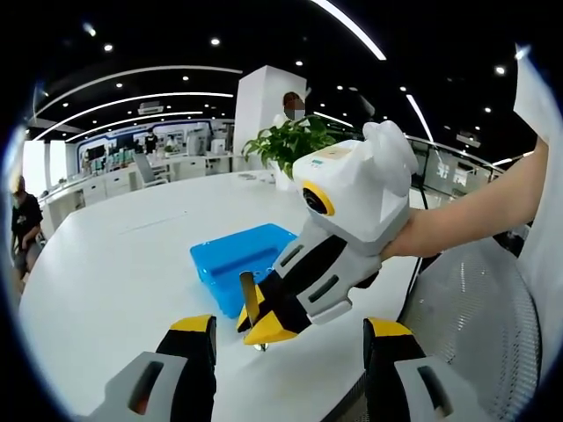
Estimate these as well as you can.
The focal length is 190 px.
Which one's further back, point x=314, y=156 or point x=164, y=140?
Point x=164, y=140 sits farther back.
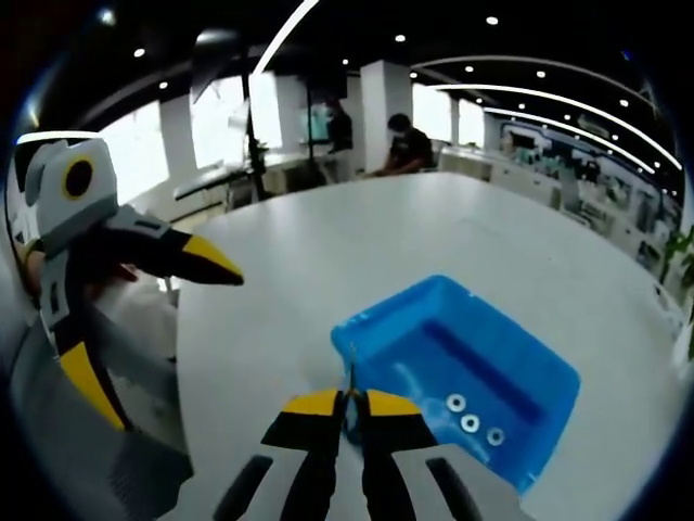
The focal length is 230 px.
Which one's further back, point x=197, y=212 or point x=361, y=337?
Point x=197, y=212 sits farther back.
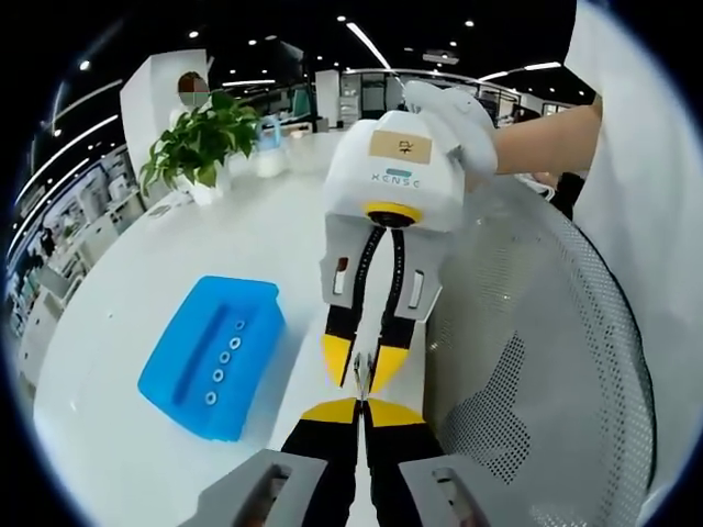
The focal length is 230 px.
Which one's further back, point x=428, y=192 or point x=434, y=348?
Point x=434, y=348 sits farther back.
